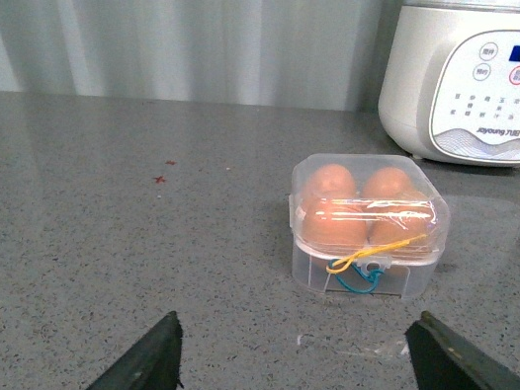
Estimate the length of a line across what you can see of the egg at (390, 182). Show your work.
Actual size ≈ 3.2 cm
Endpoints: (366, 182), (411, 182)
Apparent size = 411 − 366 = 45 px
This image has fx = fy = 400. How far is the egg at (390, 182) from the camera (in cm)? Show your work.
Distance = focal length × actual size / apparent size = 400 × 3.2 / 45 = 28.4 cm
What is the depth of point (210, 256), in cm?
29.6
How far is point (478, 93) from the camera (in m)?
0.409
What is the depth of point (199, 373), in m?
0.206
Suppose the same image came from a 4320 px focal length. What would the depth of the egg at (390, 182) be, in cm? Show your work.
Distance = focal length × actual size / apparent size = 4320 × 3.2 / 45 = 307.2 cm
